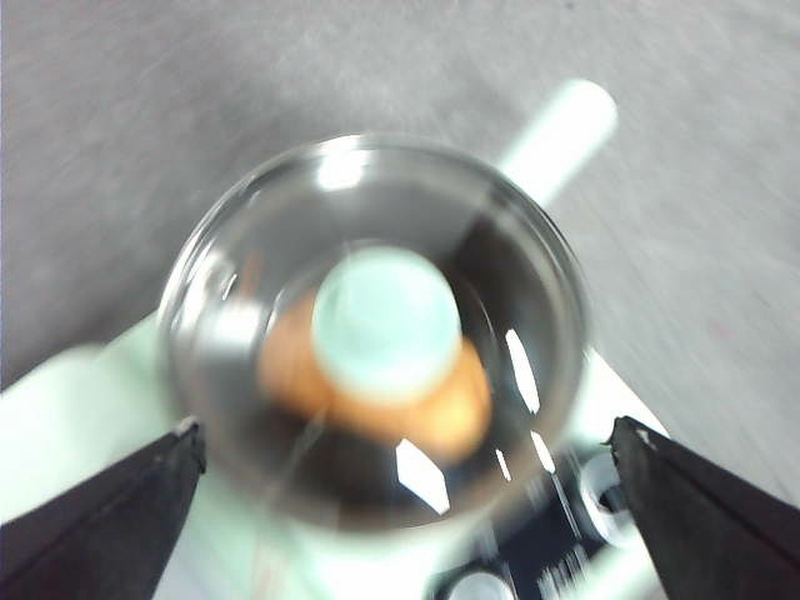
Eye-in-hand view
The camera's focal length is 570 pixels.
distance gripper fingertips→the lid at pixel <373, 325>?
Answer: Roughly 5.2 centimeters.
